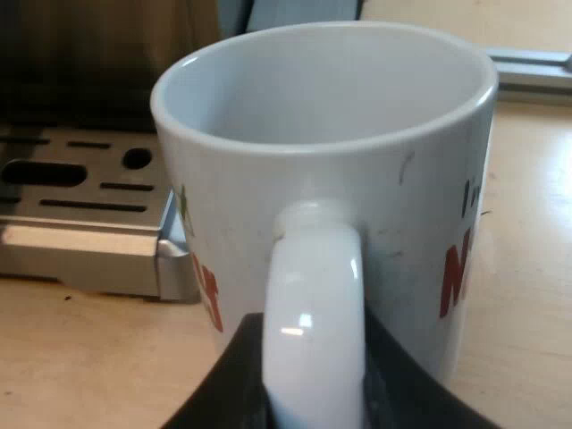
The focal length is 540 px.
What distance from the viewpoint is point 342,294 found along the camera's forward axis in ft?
0.287

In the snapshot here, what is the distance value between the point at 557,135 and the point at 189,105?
1.242ft

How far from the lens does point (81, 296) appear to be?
363 millimetres

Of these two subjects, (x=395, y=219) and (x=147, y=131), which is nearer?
(x=395, y=219)

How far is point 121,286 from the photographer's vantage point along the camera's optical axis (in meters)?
0.342

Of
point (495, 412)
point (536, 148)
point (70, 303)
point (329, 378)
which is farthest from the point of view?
point (536, 148)

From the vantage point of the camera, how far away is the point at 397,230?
119mm

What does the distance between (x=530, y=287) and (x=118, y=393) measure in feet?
0.886

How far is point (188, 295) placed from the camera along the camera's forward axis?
34.3 cm

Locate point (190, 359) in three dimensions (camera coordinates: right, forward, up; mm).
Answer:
(-64, 337, -83)

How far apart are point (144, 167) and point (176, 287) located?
8.0 centimetres

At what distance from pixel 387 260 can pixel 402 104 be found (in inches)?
2.27

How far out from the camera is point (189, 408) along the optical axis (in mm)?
73

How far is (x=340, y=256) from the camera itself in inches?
3.66

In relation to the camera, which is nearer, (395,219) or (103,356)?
(395,219)

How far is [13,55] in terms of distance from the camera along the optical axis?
1.209 ft

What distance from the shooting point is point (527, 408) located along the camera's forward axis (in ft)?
1.051

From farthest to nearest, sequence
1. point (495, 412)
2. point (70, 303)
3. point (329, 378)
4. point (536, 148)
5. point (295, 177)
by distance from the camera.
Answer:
1. point (536, 148)
2. point (70, 303)
3. point (495, 412)
4. point (295, 177)
5. point (329, 378)

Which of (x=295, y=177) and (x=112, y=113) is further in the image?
(x=112, y=113)

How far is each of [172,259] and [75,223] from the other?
0.062 metres

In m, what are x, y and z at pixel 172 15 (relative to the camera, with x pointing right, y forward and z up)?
(-0.074, 0.335, 0.127)

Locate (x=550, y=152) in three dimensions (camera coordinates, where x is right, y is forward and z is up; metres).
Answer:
(0.200, 0.430, 0.056)

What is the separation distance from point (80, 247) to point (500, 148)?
1.038 feet
